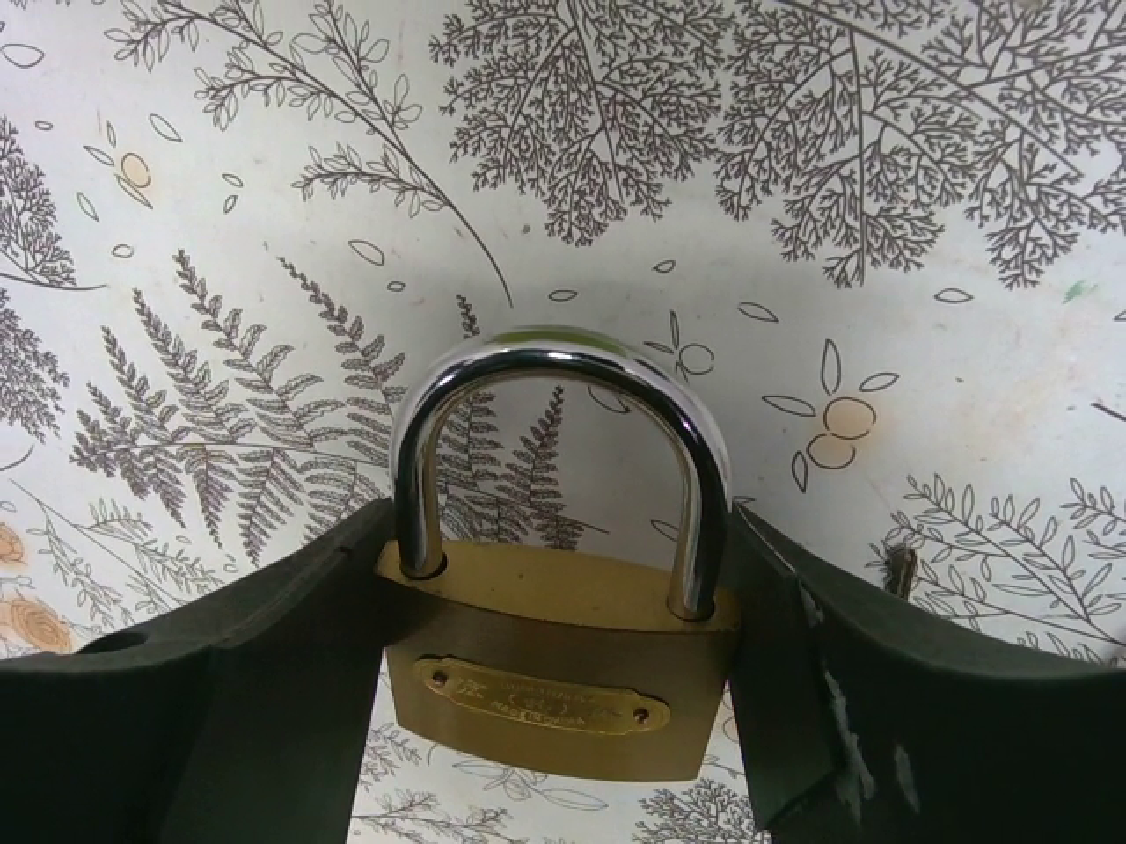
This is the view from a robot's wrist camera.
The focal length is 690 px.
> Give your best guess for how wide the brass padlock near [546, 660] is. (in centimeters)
About 5.6 cm, judging by the image.
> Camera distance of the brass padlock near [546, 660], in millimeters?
About 120 mm from the camera.
